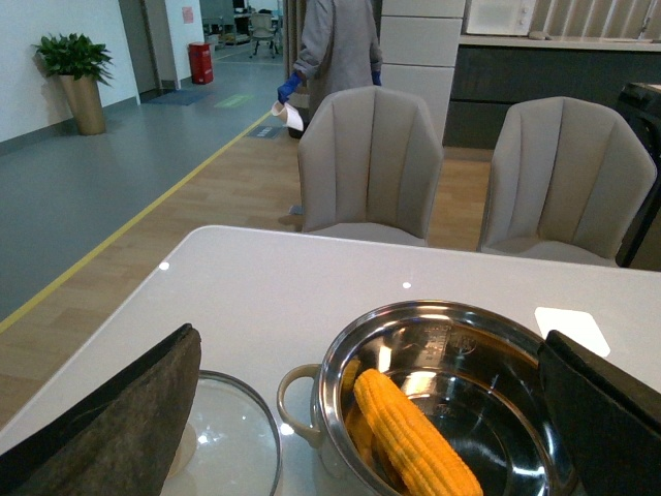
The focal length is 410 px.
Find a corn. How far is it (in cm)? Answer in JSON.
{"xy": [412, 438], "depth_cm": 33.4}
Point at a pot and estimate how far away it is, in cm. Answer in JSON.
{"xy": [341, 355], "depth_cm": 38.9}
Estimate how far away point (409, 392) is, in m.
0.438
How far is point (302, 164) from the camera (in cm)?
137.0
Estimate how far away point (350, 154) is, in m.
1.421
